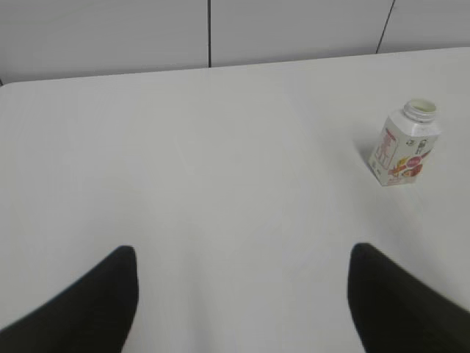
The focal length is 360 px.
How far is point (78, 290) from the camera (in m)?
0.090
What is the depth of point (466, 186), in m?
0.530
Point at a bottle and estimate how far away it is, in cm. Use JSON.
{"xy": [406, 143], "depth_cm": 45.7}
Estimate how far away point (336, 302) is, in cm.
38.9
